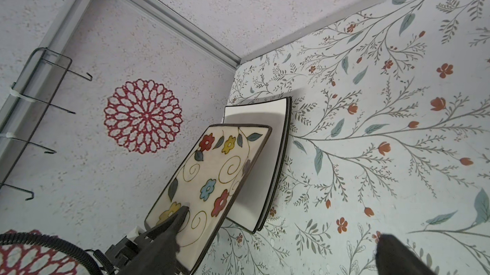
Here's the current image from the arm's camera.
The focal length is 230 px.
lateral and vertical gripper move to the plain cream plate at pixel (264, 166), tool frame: 0.8 inches left, 6.1 inches down
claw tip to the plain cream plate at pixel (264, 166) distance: 11.5 inches
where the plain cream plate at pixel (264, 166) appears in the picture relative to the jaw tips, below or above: above
